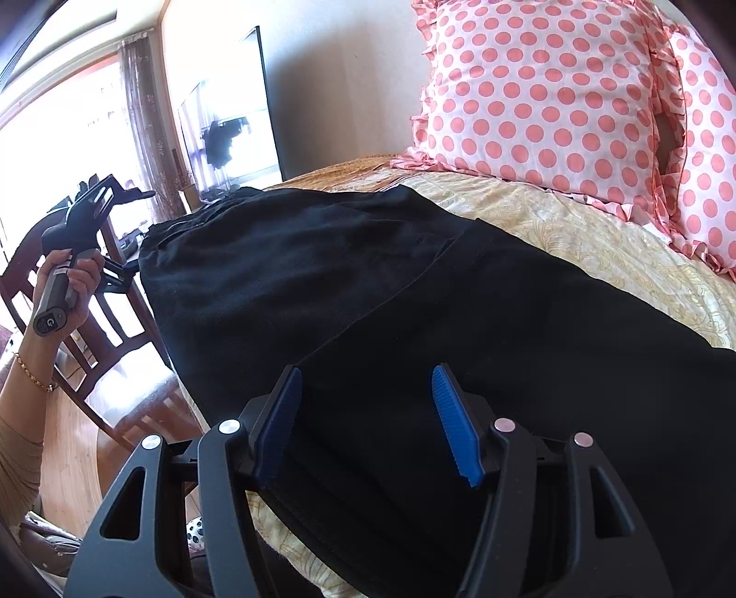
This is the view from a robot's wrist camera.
What's the z-distance of the surface at <534, 208> from the camera? Use a full sentence.
The camera's distance to the surface at <534, 208> comes out to 28.2cm.
Say whether the surface at <536, 409> sits closer to the lens than the surface at <360, 97> does.
Yep.
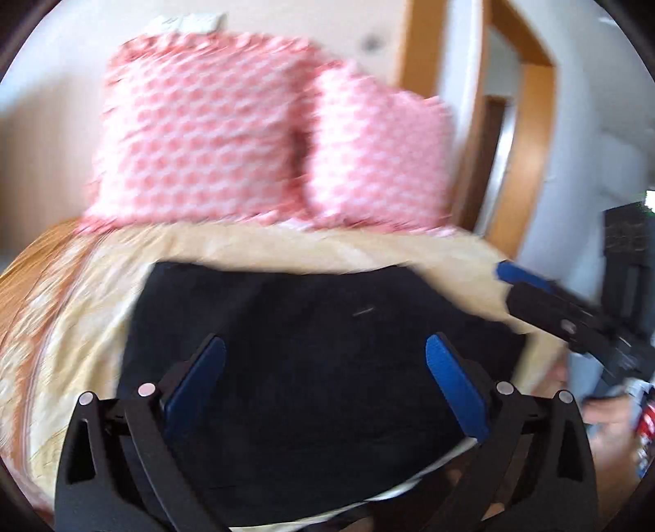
What's the z-distance of the surface at <505, 160> from the camera? Use a full sentence.
The camera's distance to the surface at <505, 160> comes out to 125.6cm.
Say whether the surface at <476, 292> sits closer to the lens than the surface at <405, 420> does.
Nope.
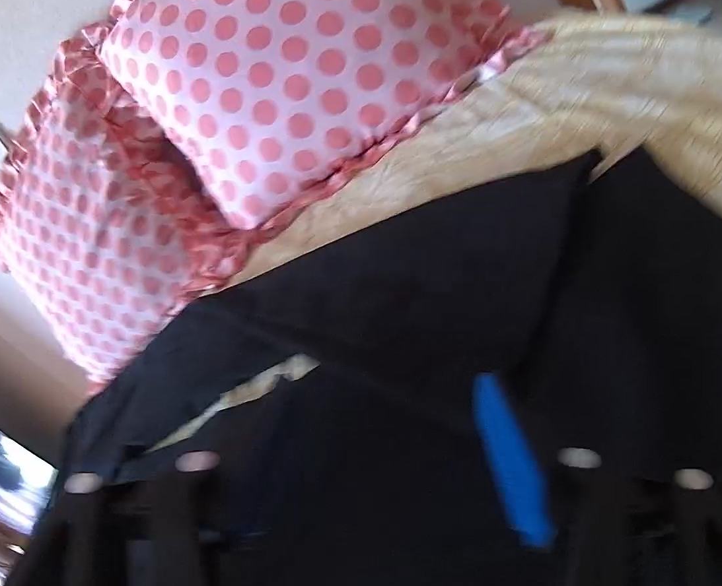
What's the z-distance of the surface at <686, 61> from the camera? Use a full sentence.
The camera's distance to the surface at <686, 61> comes out to 18.3cm.
Say whether the surface at <65, 169> sits closer to the lens than the surface at <579, 336> does.
Nope.
